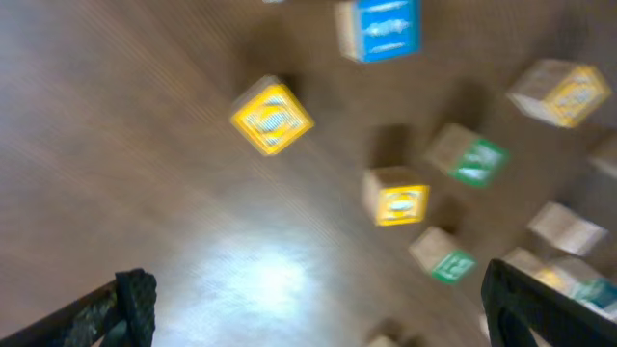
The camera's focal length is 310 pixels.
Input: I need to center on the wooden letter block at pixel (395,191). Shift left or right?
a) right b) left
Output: a
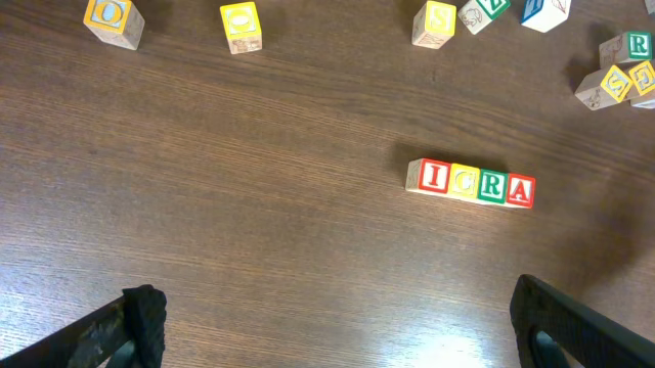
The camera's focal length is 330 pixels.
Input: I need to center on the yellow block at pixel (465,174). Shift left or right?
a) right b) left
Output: a
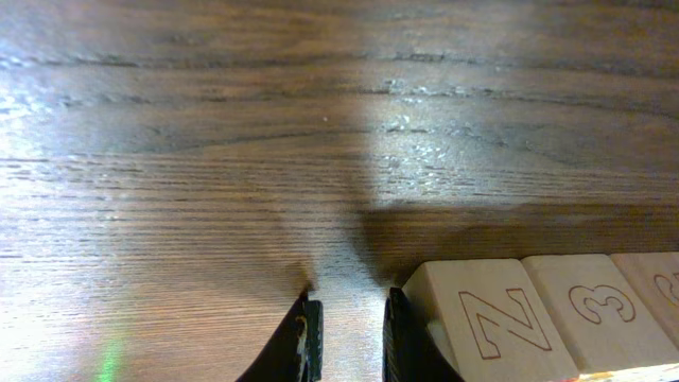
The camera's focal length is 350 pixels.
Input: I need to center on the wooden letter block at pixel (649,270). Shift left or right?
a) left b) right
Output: b
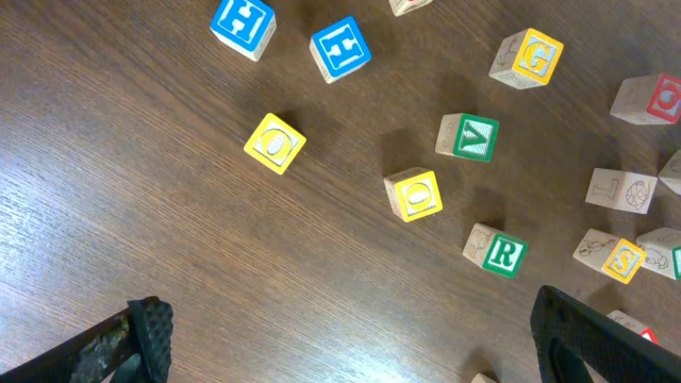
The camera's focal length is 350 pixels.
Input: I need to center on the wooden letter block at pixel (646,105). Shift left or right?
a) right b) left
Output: a
